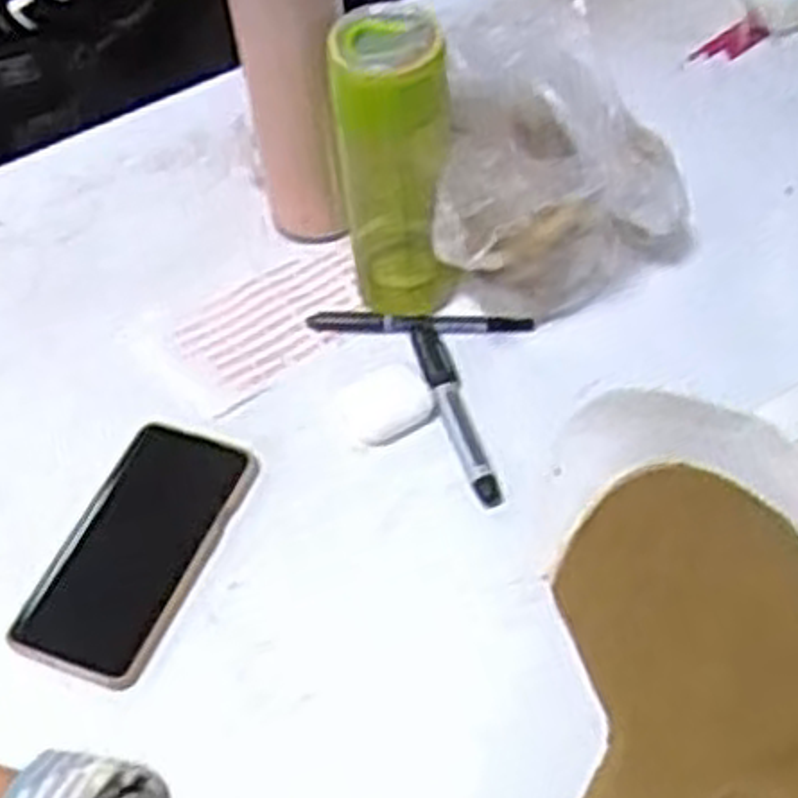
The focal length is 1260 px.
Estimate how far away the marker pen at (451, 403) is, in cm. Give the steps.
Edge pixels: (418, 322), (493, 510)
Actual size across the view ≈ 12.1 cm
Apparent size = √((493 - 418)² + (510 - 322)²) = 202 px
Depth = focal length × actual size / apparent size = 1260 × 12.1 / 202 = 75.5 cm
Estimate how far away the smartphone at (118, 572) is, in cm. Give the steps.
Edge pixels: (204, 434), (65, 671)
Actual size across the view ≈ 15.4 cm
Apparent size = √((204 - 65)² + (671 - 434)²) = 275 px
Depth = focal length × actual size / apparent size = 1260 × 15.4 / 275 = 70.6 cm
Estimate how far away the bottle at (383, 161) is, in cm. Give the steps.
Edge pixels: (385, 8), (408, 317)
Actual size across the view ≈ 18.4 cm
Apparent size = √((408 - 385)² + (317 - 8)²) = 310 px
Depth = focal length × actual size / apparent size = 1260 × 18.4 / 310 = 74.8 cm
